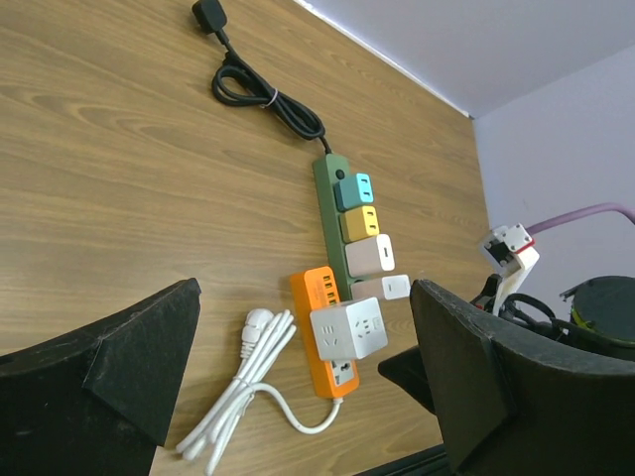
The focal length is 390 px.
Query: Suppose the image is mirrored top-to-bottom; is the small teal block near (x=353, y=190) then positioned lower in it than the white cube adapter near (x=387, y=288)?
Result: yes
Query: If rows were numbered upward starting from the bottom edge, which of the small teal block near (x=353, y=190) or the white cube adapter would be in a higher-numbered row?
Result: the small teal block
